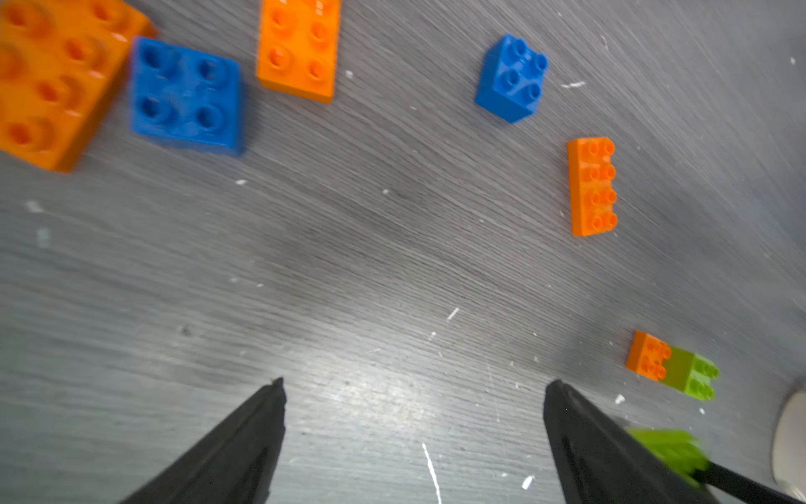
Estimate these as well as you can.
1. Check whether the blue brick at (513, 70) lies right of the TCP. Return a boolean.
true
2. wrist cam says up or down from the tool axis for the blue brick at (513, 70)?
up
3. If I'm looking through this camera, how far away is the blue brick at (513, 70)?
about 15.4 centimetres
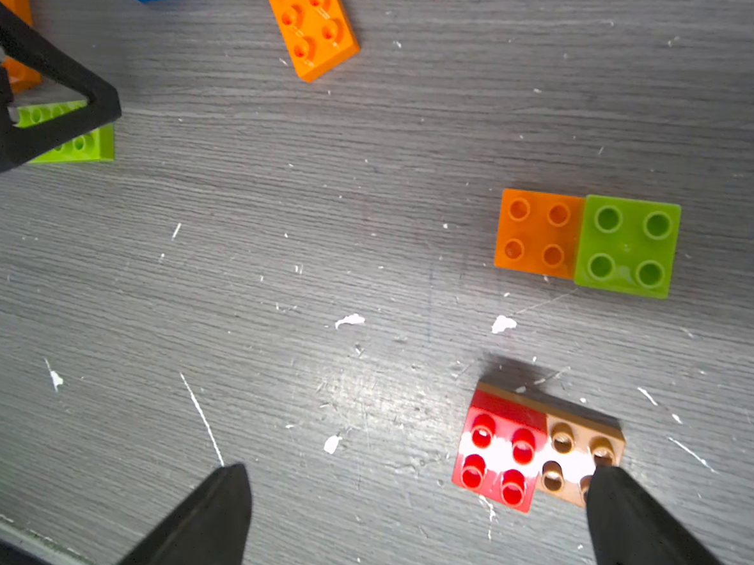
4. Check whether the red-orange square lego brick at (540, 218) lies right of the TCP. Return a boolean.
true
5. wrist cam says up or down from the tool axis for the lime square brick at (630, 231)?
up
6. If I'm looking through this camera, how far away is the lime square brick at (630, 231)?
about 15.0 centimetres
